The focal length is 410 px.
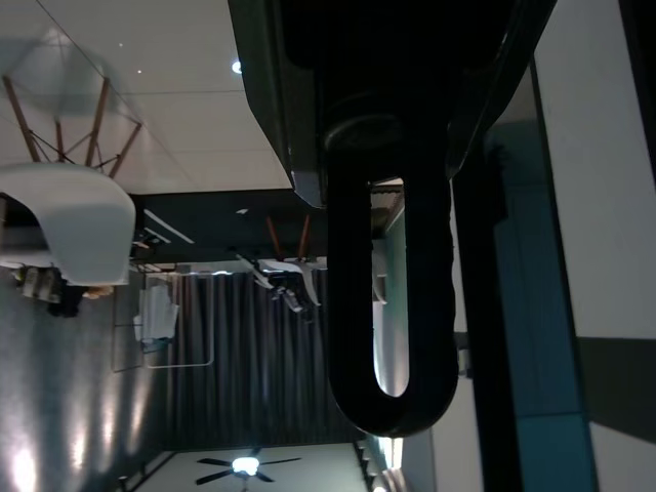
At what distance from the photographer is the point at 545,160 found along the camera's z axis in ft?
3.651

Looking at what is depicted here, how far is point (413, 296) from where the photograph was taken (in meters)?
0.064

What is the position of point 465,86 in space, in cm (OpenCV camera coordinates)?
(2.2, -2.7, 6.6)

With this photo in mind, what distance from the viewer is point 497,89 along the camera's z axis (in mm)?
71

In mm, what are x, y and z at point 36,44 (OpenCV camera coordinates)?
(-880, -619, 1191)

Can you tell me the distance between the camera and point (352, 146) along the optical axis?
6.7 centimetres

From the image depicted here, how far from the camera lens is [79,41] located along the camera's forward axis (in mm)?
1190

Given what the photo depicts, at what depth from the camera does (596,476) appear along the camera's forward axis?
983mm

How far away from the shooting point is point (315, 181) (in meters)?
0.081

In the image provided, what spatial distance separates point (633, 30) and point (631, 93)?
4.93 inches

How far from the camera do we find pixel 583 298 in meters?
0.995

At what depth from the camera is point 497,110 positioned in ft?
0.249

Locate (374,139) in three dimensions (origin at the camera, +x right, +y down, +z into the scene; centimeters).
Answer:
(0.7, -1.8, 6.4)
